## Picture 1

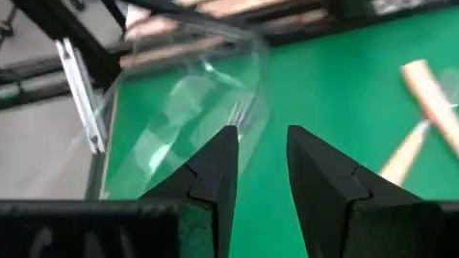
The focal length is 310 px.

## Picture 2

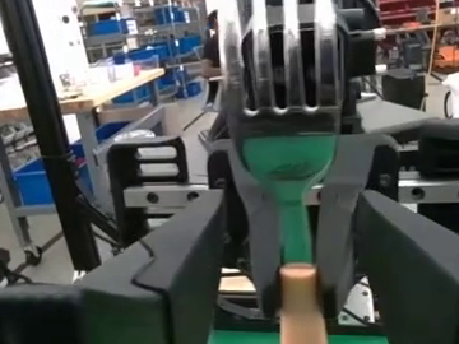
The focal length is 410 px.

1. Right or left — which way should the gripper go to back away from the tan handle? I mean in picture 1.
left
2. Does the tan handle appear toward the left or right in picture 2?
right
